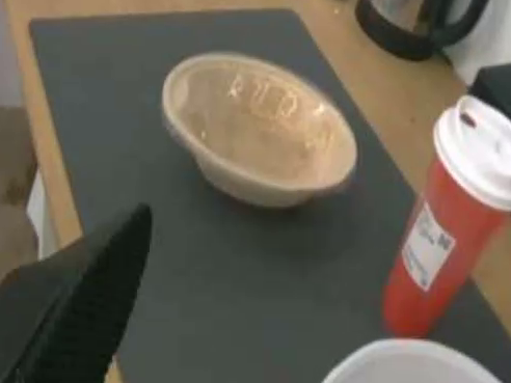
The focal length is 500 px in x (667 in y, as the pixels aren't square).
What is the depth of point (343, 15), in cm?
90.3
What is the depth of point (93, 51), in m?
0.63
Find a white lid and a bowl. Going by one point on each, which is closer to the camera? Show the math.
White lid: at (483, 148), depth ≈ 41.1 cm
Bowl: at (265, 136), depth ≈ 59.7 cm
Comparison: 41.1 < 59.7
Closer to the camera: white lid
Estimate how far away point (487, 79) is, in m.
0.72
